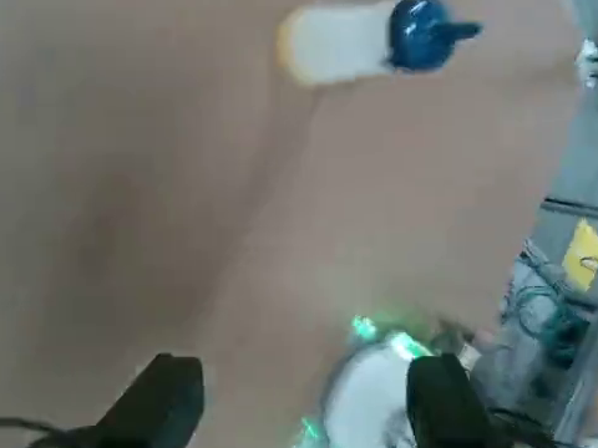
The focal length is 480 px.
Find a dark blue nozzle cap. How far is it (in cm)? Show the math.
Pixel: (425, 37)
Opposite edges: (389, 33), (479, 33)
Apparent span = 479 - 389 = 90 px
Real span ≈ 6.2 cm
Depth = focal length · real span / apparent span = 480 · 6.2 / 90 = 33.1 cm
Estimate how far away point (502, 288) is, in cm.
79.2
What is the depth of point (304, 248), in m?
0.518
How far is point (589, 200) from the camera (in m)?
2.594
